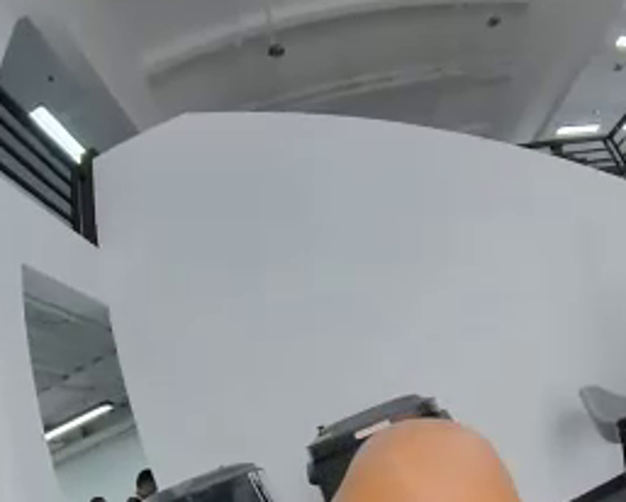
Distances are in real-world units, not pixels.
Distance between pixel (619, 300) and pixel (515, 69) please
Answer:
5.46 m.
Which is further into the scene, pixel (488, 227) or pixel (442, 106)?
Answer:
Pixel (442, 106).
what is distance of pixel (181, 276) to the camera
Answer:
2.29 m.
Find the depth of pixel (515, 69).
Answer:
5.90 m.
How far would I have to move to get from pixel (442, 106) to pixel (488, 227) in a straight line?
Answer:
5.20 m.
How far is pixel (271, 142) away from pixel (181, 276)?
Answer:
1.04 m.
depth from camera for pixel (619, 300)
Answer:
1.92 m.
